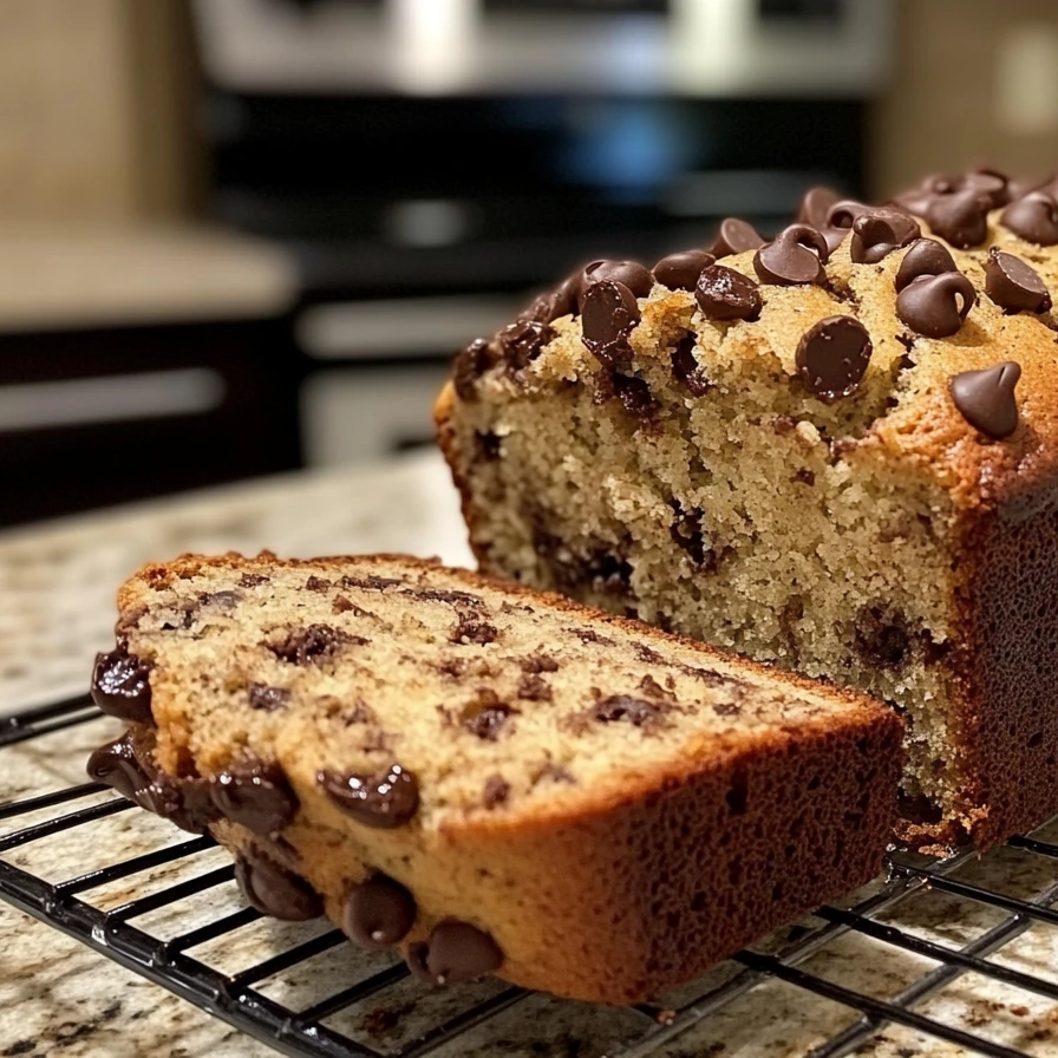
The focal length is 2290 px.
Q1. depth of the chocolate chip seen at (373, 795)
Report lengths in cm. Round it.
A1. About 31 cm.

